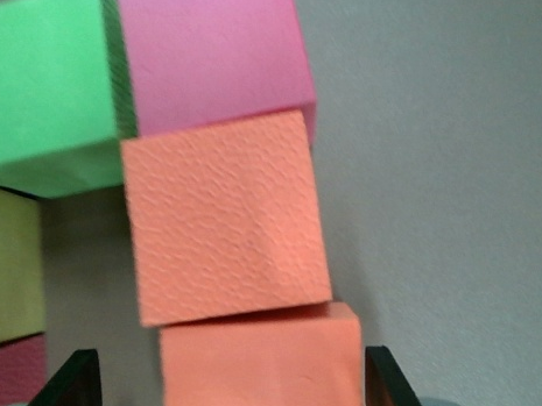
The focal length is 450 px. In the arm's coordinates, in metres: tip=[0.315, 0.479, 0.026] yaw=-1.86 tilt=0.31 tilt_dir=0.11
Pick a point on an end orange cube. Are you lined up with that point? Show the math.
End orange cube: pixel (261, 389)
Where the gripper would land: (234, 356)
Offset right in the picture ≈ 0.014 m
Offset up in the picture ≈ -0.002 m
Picture right, in the arm's axes = (cos(yaw), sin(yaw)) = (cos(-1.86), sin(-1.86)) = (-0.285, -0.958)
Picture up, in the arm's axes = (-sin(yaw), cos(yaw)) = (0.958, -0.285)
Move = offset right × picture right + offset up × picture up = 0.014 × (-0.285, -0.958) + (-0.002) × (0.958, -0.285) = (-0.006, -0.013) m
Target = tip + move = (0.315, 0.479) + (-0.006, -0.013) = (0.309, 0.466) m
Distance to move = √((-0.006)² + (-0.013)²) = 0.014 m
Lined up (within 0.02 m)? 0.014 < 0.02, so yes
